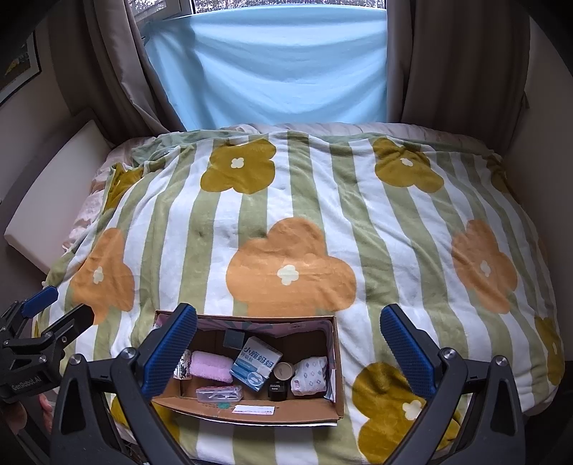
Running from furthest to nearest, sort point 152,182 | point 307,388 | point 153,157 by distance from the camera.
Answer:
point 153,157 → point 152,182 → point 307,388

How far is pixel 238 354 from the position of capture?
1.238 feet

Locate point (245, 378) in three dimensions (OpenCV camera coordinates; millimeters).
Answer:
(-76, 239, 335)

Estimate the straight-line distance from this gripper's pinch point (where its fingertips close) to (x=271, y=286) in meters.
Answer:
0.323

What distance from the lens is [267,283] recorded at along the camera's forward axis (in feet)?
1.481

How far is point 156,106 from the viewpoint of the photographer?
0.767 metres

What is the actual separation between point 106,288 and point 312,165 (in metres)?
0.704

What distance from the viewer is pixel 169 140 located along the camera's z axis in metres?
0.720

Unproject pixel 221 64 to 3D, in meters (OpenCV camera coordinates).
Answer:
(-0.303, -0.822, 0.716)

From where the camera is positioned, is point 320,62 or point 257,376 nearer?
point 257,376

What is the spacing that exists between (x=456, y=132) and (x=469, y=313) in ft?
3.066

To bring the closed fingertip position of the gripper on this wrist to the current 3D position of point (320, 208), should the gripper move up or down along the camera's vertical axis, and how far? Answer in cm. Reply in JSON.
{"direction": "up", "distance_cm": 12.9}

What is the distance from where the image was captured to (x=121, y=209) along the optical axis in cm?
52.3

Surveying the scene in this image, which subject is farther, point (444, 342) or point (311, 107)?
point (311, 107)

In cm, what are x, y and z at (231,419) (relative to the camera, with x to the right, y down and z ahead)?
(-8.2, 25.5, 23.8)

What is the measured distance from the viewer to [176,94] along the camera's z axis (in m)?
0.811

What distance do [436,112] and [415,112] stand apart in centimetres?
11.3

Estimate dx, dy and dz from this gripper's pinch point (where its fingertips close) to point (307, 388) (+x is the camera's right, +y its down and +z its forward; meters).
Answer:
(0.032, 0.204, 0.181)

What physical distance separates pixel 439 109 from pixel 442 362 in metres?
1.115

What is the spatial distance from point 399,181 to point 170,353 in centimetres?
67.2

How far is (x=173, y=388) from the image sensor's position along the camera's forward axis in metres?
0.309

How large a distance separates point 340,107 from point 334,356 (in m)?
1.068

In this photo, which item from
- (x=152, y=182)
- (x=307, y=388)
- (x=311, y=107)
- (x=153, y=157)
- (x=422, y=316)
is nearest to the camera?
(x=307, y=388)

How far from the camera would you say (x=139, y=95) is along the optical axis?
0.620 metres

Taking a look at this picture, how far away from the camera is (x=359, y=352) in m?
0.351

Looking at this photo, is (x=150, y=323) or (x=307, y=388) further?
(x=150, y=323)

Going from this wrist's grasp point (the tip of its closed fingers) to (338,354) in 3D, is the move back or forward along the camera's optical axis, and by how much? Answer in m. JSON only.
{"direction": "forward", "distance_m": 0.157}
